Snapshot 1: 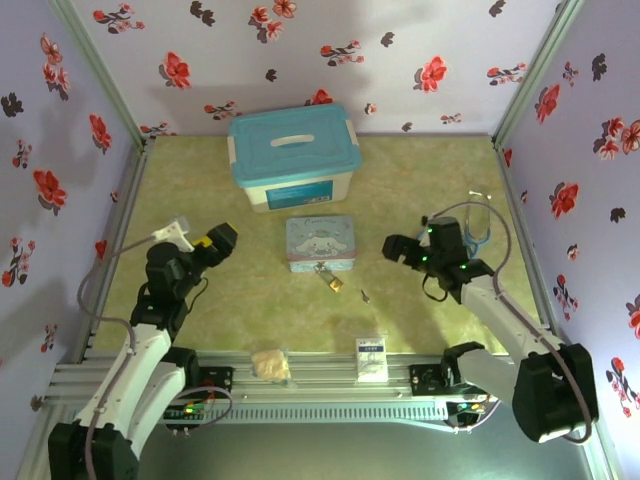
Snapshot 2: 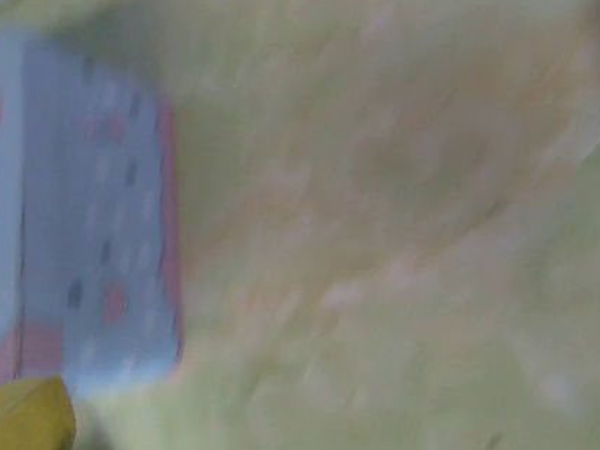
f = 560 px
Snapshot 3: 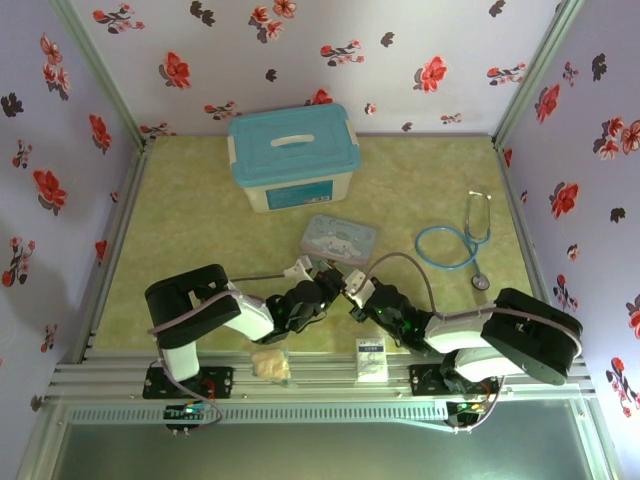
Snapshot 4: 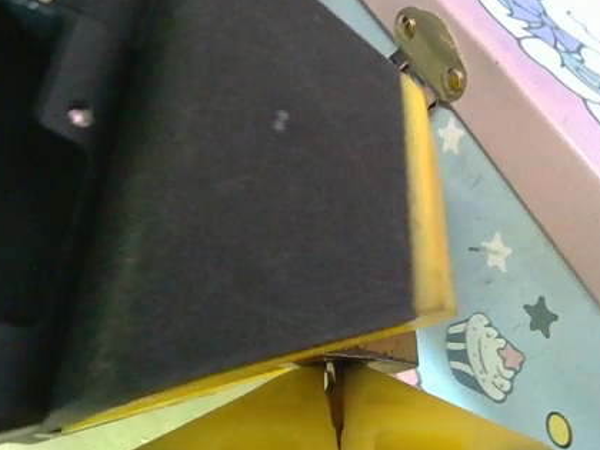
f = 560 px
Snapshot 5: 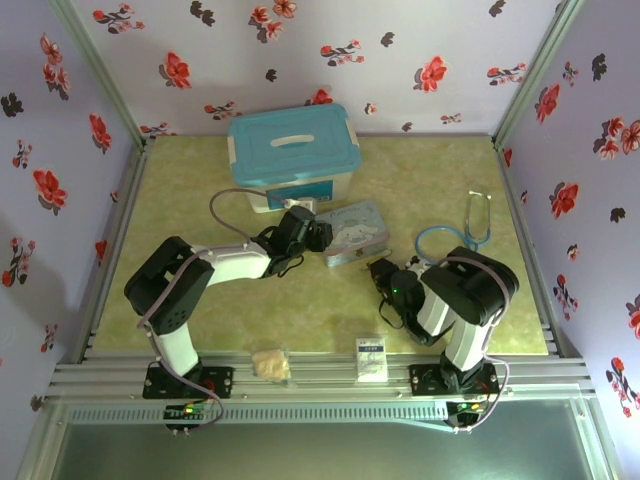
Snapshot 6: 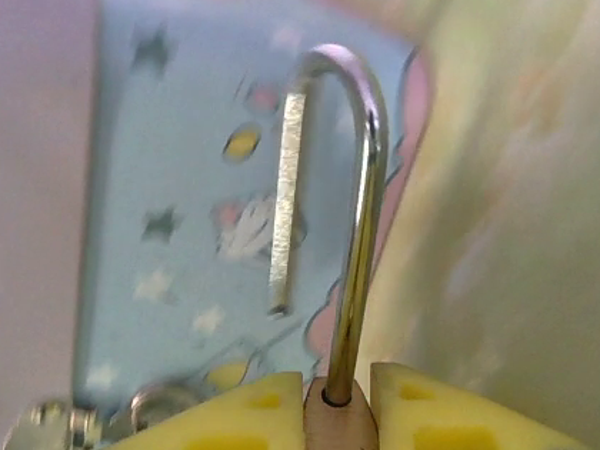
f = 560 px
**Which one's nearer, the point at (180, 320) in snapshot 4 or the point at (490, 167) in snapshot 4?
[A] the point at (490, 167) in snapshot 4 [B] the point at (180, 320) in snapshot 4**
B

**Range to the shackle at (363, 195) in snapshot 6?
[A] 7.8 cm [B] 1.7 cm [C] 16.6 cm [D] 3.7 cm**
A

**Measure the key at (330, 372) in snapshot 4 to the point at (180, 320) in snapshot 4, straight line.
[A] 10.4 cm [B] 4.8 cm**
B

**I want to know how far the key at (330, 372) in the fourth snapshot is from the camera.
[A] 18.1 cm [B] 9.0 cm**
B

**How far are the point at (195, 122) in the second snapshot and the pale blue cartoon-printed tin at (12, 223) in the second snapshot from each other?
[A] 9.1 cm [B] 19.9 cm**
A

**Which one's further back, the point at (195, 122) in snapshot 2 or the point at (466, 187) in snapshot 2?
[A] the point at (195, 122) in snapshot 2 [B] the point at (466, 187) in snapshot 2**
A

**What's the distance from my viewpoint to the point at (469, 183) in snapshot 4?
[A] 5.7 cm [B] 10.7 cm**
B

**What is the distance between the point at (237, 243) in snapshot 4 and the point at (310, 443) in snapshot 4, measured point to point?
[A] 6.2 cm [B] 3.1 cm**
B

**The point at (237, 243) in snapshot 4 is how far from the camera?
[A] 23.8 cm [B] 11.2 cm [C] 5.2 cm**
C

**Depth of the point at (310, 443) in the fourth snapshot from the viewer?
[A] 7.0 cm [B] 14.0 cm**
A

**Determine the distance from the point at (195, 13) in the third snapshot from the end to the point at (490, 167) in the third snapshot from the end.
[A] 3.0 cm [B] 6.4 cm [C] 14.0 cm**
B

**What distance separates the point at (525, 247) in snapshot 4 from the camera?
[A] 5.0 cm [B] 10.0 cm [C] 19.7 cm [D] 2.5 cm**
B

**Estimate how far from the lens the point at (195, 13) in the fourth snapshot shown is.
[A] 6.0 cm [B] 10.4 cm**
A

